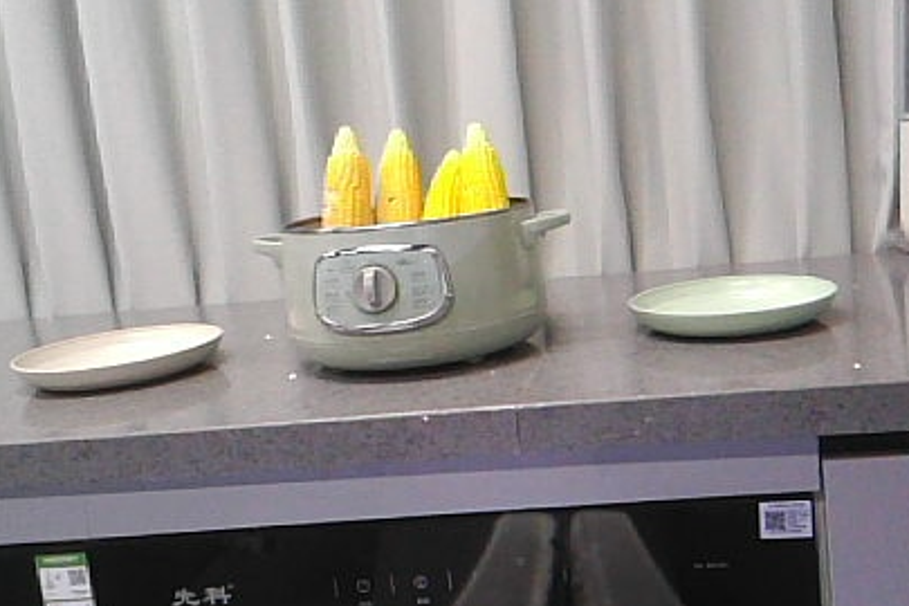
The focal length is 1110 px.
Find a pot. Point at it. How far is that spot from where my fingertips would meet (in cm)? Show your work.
Where the fingertips would meet: at (565, 594), depth ≈ 12.0 cm
Pot: at (443, 290), depth ≈ 94.6 cm
Ahead = object depth − fingertip depth = 94.6 − 12.0 = 82.6 cm
Right of the fingertips ≈ -10.3 cm
Down from the fingertips ≈ -5.3 cm
Distance = √(ahead² + right² + down²) = √(82.6² + (-10.3)² + (-5.3)²) = 83.4 cm
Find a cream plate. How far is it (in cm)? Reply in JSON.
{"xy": [153, 357], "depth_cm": 108.8}
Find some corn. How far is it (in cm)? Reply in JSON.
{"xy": [398, 200], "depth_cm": 110.7}
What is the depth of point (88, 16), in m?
1.45
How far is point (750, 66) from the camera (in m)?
1.41
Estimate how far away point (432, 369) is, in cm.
99.4
